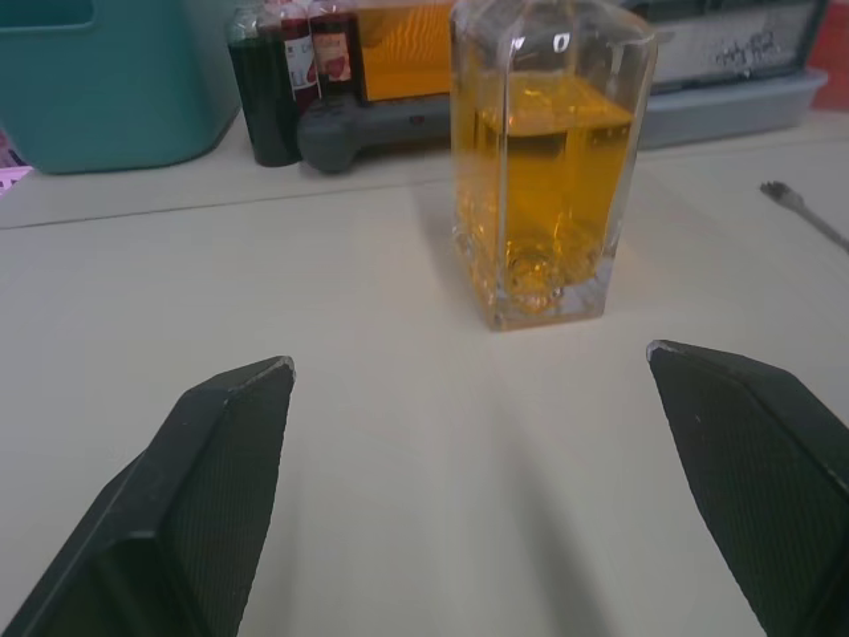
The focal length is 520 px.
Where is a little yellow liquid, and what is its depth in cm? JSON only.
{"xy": [549, 166], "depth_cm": 18.7}
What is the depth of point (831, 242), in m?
0.265
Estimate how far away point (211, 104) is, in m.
0.392
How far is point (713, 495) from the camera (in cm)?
8.0
